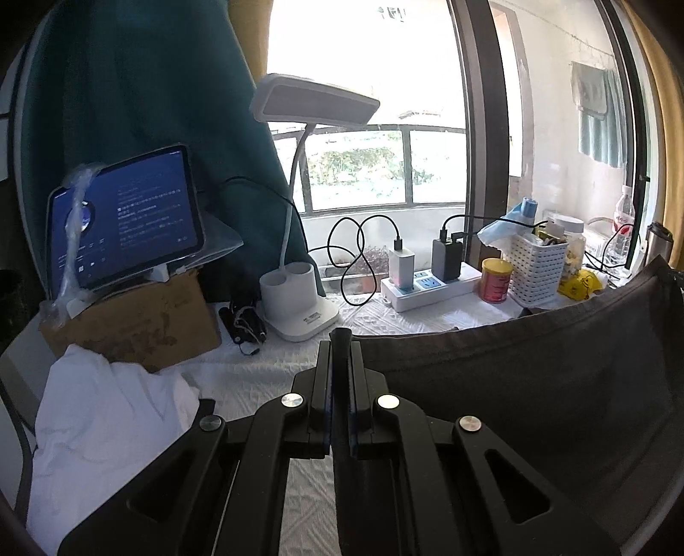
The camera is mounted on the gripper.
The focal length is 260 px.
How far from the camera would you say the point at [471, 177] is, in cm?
It's about 46.0cm away.
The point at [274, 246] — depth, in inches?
It's 14.7in away.
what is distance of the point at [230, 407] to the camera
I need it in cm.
The camera is 25.5cm from the point at [230, 407].
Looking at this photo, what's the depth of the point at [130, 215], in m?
0.244m.
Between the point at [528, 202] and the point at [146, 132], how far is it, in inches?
Just about 23.3in.
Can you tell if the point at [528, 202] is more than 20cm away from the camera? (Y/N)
Y
